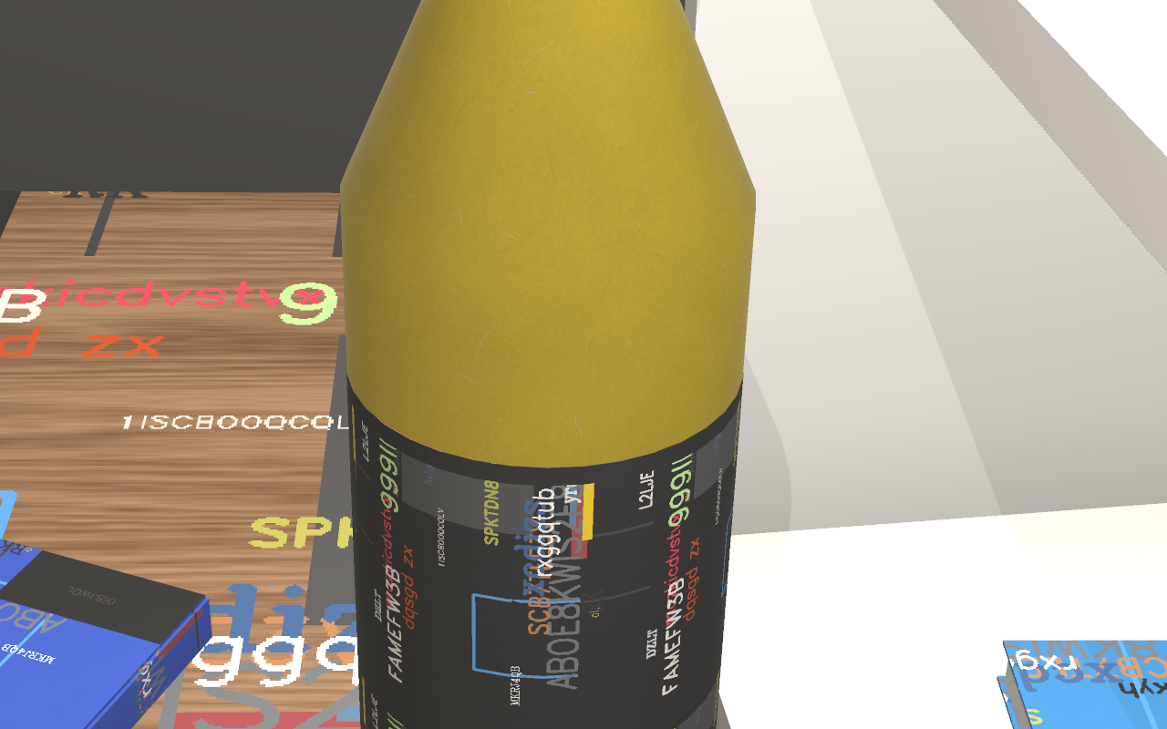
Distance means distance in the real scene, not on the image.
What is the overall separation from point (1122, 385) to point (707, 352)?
248 mm

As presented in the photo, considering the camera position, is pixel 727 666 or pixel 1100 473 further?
pixel 1100 473

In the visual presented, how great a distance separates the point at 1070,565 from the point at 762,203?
14.0 cm

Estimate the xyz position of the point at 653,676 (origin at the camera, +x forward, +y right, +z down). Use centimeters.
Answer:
(39.0, 1.3, 6.0)

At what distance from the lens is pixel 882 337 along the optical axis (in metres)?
0.550

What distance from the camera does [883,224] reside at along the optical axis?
53.2 centimetres

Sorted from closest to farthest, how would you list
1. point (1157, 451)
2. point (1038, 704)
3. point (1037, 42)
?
point (1037, 42) < point (1038, 704) < point (1157, 451)

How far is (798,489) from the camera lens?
1.875 ft

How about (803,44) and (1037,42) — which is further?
(803,44)

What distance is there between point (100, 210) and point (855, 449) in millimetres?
339

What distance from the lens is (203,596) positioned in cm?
54.4

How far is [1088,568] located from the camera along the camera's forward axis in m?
0.567

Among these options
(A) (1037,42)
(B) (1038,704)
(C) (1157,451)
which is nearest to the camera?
(A) (1037,42)

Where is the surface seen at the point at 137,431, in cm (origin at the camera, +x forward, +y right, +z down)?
(63.8, -14.0, 2.1)

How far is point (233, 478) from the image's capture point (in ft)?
2.024

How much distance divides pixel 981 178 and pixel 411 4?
1.517 feet

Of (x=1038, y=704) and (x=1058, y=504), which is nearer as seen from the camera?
(x=1038, y=704)

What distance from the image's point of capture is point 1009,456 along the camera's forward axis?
57.8 centimetres

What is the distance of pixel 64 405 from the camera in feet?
2.133

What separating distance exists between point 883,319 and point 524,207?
0.752ft

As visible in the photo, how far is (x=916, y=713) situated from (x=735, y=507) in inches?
3.42

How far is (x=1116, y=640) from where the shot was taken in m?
0.539

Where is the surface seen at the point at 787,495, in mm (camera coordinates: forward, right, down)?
(572, 57, 37)
